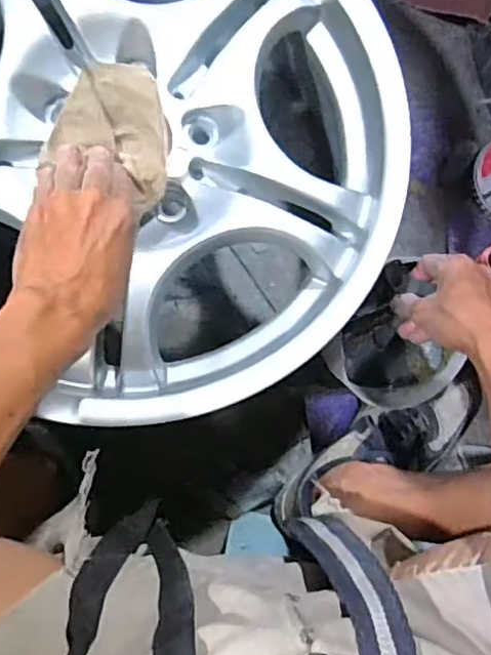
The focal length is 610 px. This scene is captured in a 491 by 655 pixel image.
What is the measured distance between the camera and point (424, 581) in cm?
43.0

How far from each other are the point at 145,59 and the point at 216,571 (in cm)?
41.2

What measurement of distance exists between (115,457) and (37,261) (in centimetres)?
32.2

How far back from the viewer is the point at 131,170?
0.515 metres

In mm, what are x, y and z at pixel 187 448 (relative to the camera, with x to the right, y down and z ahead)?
(-63, 136, 704)

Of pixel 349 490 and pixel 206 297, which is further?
pixel 206 297

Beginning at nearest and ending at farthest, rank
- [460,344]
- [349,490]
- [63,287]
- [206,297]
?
[63,287] → [460,344] → [349,490] → [206,297]

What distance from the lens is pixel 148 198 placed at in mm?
513

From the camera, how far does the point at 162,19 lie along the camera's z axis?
51.5 centimetres

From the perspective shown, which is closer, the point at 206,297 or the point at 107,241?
the point at 107,241

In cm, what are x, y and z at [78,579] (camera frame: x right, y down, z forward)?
(-10.4, 15.9, 40.5)

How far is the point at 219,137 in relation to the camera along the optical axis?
0.540m

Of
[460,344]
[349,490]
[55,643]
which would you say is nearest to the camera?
[55,643]

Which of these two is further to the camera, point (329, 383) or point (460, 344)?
point (329, 383)

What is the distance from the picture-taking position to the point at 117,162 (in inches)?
20.50

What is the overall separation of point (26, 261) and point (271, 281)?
333 millimetres

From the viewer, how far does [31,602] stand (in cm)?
37.6

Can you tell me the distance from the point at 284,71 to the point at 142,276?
0.333 metres

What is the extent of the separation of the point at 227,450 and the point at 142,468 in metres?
0.094

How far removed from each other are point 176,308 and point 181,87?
236 millimetres

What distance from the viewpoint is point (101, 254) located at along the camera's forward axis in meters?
0.424

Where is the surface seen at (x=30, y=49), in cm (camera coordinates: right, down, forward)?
(-16.7, -21.9, 50.3)

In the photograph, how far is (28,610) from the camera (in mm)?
369
